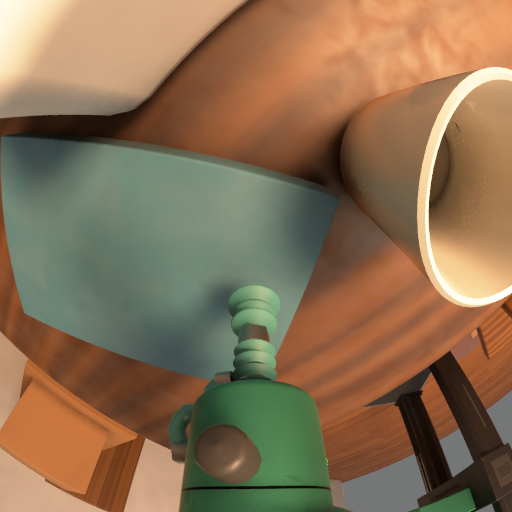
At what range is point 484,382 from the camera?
1481 millimetres

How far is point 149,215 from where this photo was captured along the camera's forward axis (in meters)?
0.133

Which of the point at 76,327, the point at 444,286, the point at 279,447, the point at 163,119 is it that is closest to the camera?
the point at 279,447

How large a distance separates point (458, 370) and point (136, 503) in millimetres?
1994

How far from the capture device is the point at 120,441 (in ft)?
2.646

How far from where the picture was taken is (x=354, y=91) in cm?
12.8

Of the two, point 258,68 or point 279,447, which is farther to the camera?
point 258,68

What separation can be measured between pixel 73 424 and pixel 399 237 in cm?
113.1

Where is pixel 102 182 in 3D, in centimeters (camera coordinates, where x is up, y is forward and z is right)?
(4.1, 12.5, -8.5)

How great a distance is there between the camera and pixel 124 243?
0.141 meters

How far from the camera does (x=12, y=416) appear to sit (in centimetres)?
49.8

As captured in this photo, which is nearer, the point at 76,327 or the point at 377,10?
the point at 377,10

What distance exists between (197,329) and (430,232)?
160mm

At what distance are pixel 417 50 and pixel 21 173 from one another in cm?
27.3

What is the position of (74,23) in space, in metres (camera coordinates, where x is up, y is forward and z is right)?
(0.061, 0.037, -0.047)

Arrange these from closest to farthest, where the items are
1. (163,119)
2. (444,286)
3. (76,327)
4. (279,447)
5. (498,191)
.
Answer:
(279,447), (444,286), (498,191), (163,119), (76,327)

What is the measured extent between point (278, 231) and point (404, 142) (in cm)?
7.9

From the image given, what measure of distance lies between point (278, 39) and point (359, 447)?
2714 millimetres

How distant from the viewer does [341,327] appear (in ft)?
0.667

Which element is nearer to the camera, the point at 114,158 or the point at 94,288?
the point at 114,158

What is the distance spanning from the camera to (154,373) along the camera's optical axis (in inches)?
9.45

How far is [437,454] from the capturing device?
0.717 meters

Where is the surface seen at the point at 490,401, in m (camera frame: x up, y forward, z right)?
(-1.530, 1.673, 2.465)
